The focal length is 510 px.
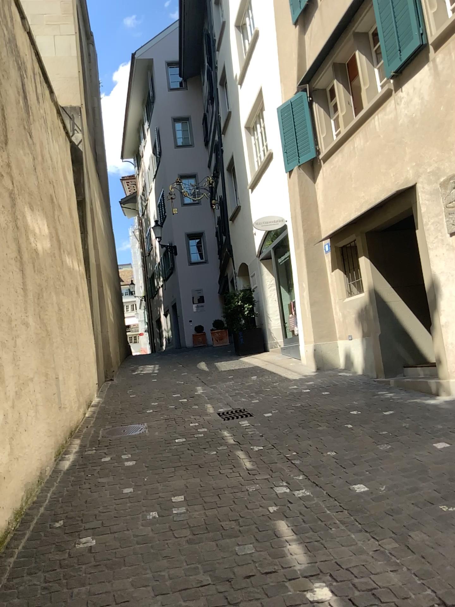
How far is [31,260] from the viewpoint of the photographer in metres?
4.47

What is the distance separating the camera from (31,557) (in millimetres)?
2885

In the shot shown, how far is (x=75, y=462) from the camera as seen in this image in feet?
14.8

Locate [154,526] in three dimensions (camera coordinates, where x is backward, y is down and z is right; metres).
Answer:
(-3.16, 1.40, -0.46)

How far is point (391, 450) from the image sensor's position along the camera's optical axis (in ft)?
13.7

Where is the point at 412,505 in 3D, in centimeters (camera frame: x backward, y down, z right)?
(-320, 129, 116)

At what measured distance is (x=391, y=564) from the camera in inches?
102

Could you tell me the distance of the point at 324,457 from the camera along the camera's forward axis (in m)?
4.22

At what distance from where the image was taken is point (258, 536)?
2963 mm

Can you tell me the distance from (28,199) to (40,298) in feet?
3.02

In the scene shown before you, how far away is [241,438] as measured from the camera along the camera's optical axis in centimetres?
499

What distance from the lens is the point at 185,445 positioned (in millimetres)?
4863

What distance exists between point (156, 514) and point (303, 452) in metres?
1.56

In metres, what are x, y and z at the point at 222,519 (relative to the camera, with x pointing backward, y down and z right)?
(-3.21, 1.38, -0.04)

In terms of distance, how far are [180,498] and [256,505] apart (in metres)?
0.56

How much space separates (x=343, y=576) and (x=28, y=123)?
4.59 metres
